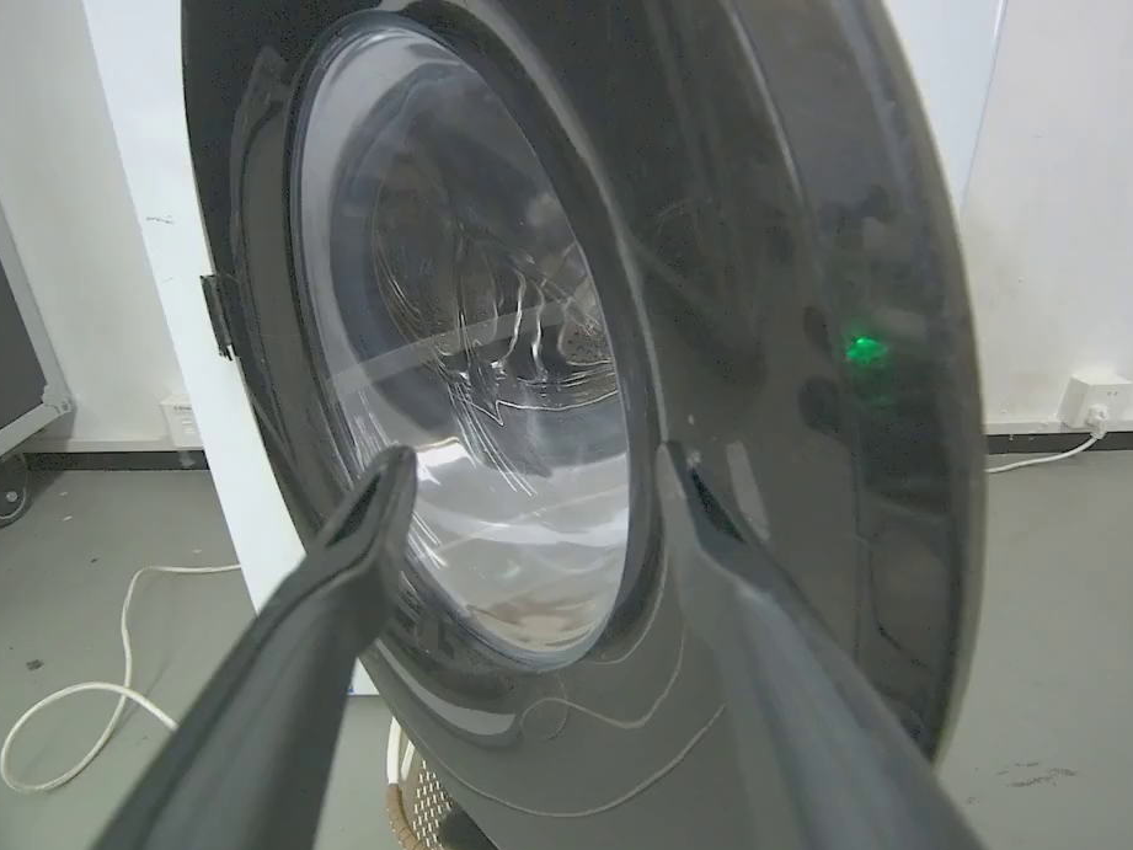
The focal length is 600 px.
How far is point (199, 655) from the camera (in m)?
0.760
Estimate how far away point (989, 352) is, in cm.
102.9
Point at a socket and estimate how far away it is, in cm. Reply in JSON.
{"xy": [1100, 389], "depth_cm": 101.7}
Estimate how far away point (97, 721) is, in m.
0.677
